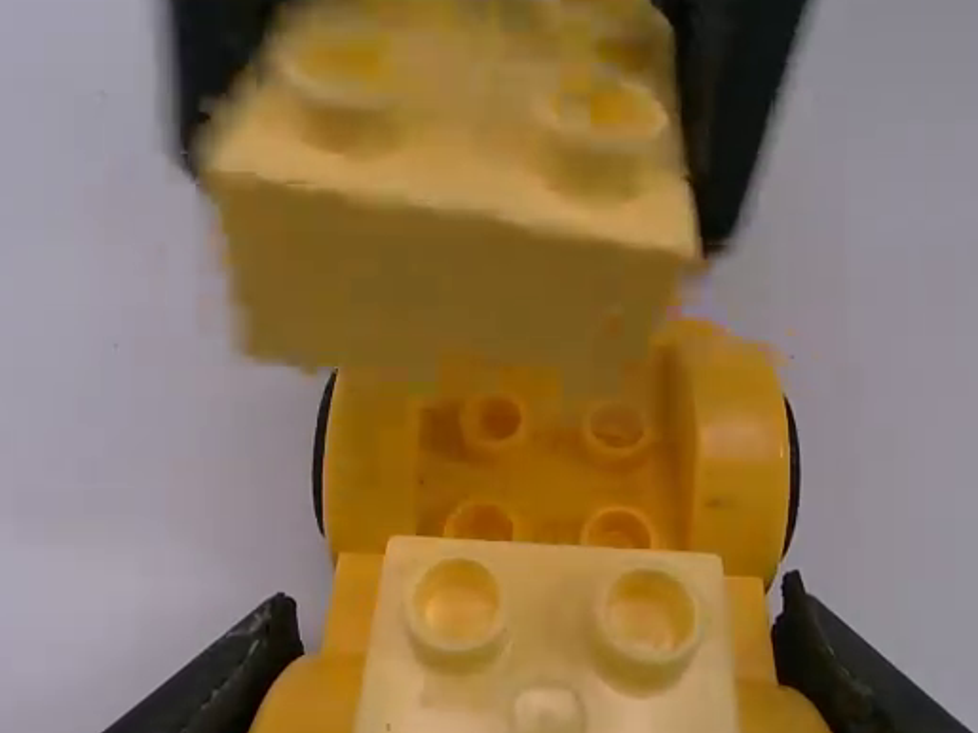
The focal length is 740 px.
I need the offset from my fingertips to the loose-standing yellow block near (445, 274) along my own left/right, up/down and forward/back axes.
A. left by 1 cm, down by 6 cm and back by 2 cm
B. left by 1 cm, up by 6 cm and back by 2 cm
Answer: B.
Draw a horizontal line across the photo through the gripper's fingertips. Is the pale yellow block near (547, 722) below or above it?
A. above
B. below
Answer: B.
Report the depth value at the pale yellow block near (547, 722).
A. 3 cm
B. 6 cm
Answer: B.
